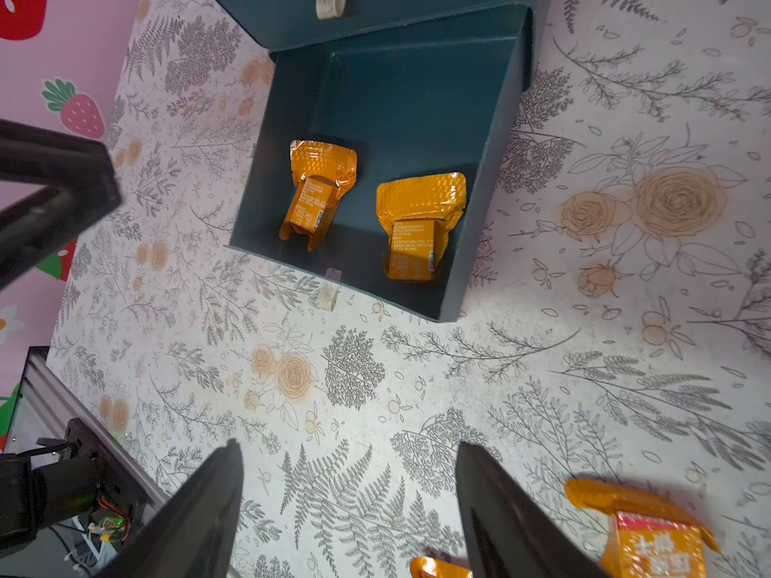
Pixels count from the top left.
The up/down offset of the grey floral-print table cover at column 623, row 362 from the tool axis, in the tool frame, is 35mm down.
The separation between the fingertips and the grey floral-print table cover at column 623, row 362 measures 186mm.
